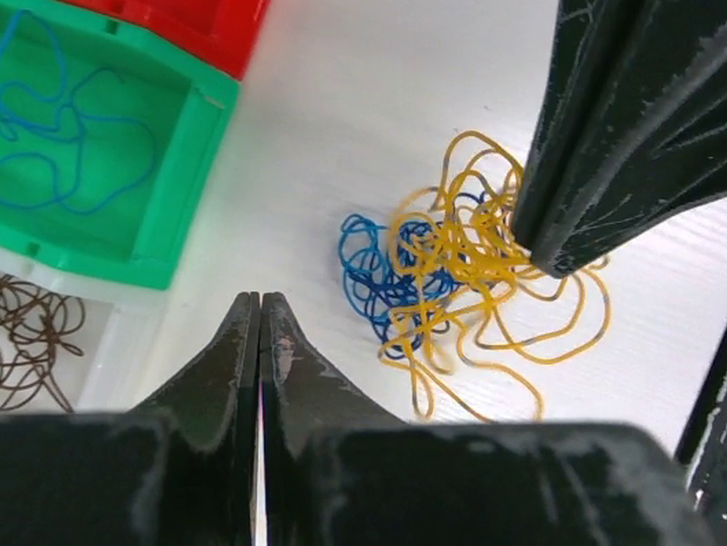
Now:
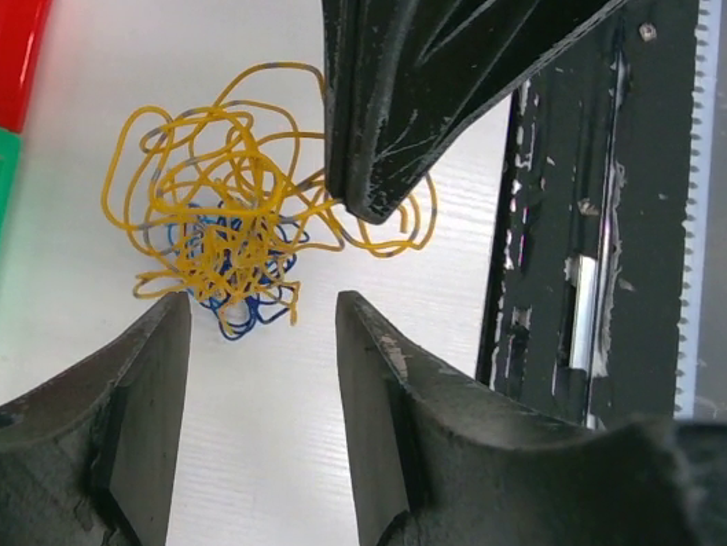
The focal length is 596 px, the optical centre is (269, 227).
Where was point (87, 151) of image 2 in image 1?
[300, 108]
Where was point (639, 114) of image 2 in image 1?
out of view
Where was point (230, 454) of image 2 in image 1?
hidden
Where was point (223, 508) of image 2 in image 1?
hidden
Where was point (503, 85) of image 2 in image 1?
moved
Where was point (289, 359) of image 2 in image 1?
[475, 368]
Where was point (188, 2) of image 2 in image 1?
out of view
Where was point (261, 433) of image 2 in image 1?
hidden
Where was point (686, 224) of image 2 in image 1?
out of view
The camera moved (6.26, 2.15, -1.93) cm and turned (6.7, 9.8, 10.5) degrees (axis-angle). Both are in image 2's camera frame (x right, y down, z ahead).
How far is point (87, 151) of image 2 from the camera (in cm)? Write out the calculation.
Match in image 1: (300, 108)
Lens distortion: small
With the camera's turn undone = (300, 108) rotated by (-6.7, -9.8, -10.5) degrees = (183, 184)
Parallax in x = 183 - 87 = 96 px
Pixels from centre = 183 - 269 = -86 px
Depth = (focal length * move right - pixels from centre * move ahead) / parallax = (596 * 6.26 - (-86) * (-1.93)) / 96 = (3730.96 - 165.98) / 96 = 3564.98 / 96 = 37.1 cm
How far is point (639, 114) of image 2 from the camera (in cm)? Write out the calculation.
Match in image 1: out of view, so can't triangulate
Depth by eye: about 38.4 cm
